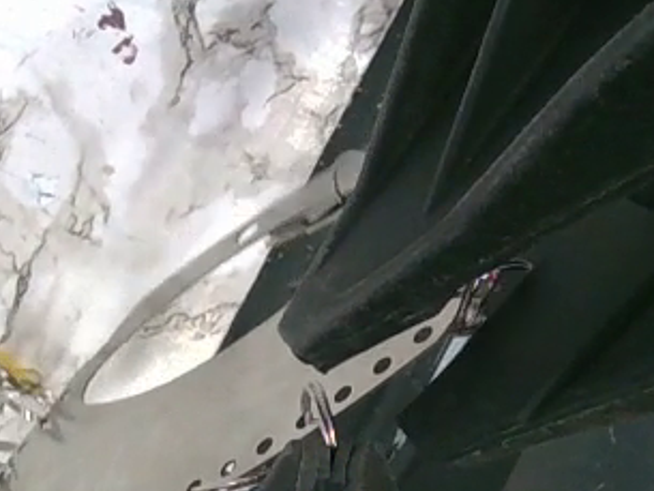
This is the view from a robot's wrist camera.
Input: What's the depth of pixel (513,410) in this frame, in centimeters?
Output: 14.0 cm
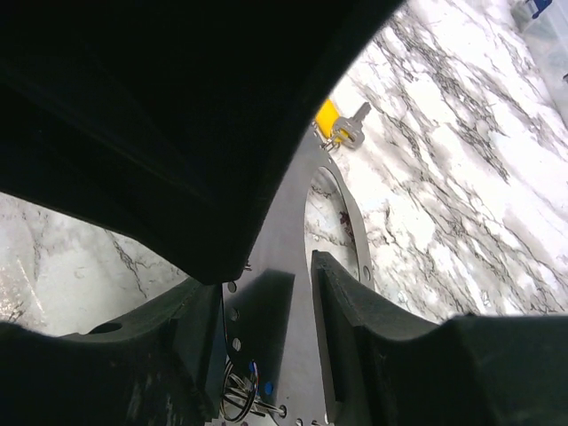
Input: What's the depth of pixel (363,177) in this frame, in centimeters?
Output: 24.9 cm
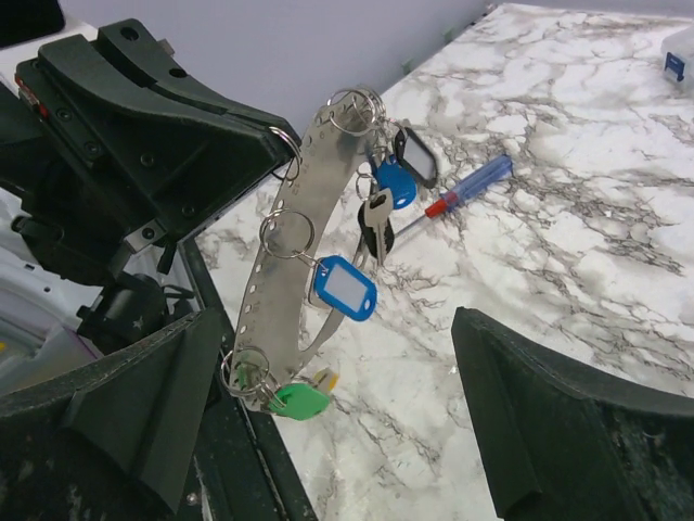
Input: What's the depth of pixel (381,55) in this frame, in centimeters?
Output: 78.1 cm
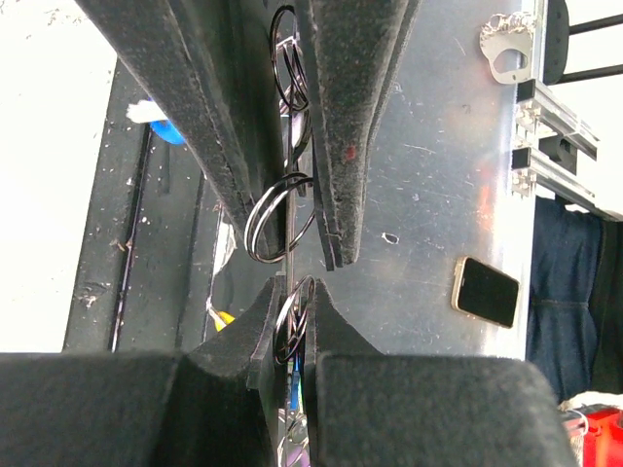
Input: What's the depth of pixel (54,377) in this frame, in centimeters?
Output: 3.2 cm
